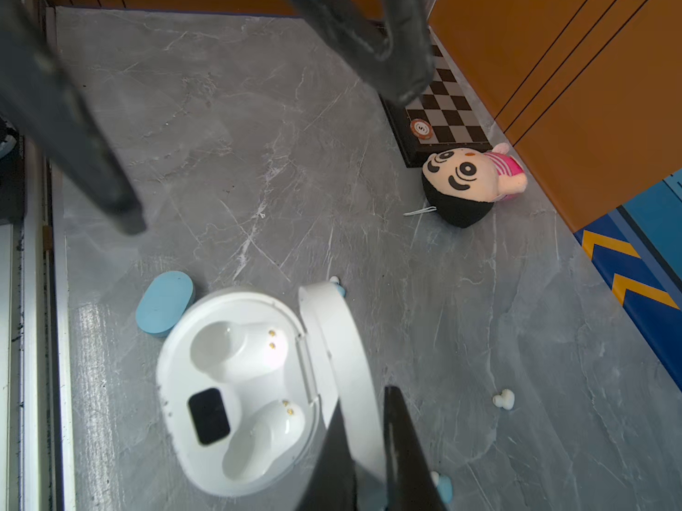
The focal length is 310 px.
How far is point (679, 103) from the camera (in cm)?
42.6
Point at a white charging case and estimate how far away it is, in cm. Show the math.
Position in the image: (253, 369)
Endpoints: (261, 292), (275, 481)
Span in pixels = √((275 - 261)² + (481 - 292)²) = 190 px
True span ≈ 5.5 cm
Distance = focal length × true span / span in pixels = 310 × 5.5 / 190 = 9.0 cm
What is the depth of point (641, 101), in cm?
46.1
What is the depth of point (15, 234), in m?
0.315
